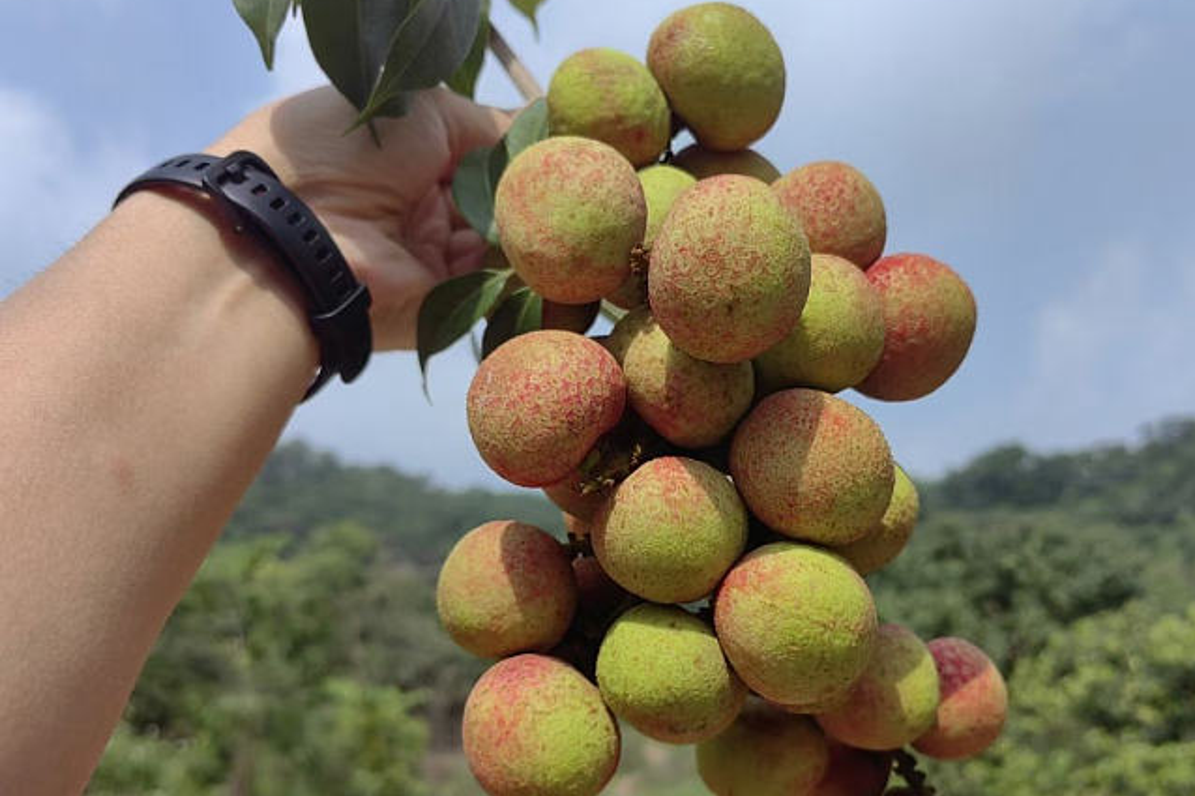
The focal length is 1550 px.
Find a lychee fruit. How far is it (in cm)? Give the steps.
Location: (727, 270)
Opposite edges: (718, 360), (738, 176)
Span in the image = √((738 − 718)² + (360 − 176)²) = 185 px
Real span ≈ 3.5 cm
Distance = focal length × real span / span in the image = 1550 × 3.5 / 185 = 29.3 cm
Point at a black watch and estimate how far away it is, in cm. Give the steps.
Location: (287, 244)
Opposite edges: (199, 154), (369, 354)
Span in the image = √((369 − 199)² + (354 − 154)²) = 262 px
Real span ≈ 6.3 cm
Distance = focal length × real span / span in the image = 1550 × 6.3 / 262 = 37.3 cm
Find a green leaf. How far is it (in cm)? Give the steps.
Location: (456, 311)
Opposite edges: (418, 364), (495, 270)
Span in the image = √((495 − 418)² + (364 − 270)²) = 122 px
Real span ≈ 2.8 cm
Distance = focal length × real span / span in the image = 1550 × 2.8 / 122 = 35.6 cm
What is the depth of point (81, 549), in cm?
31.7
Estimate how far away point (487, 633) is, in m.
0.316
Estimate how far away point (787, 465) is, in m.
0.298
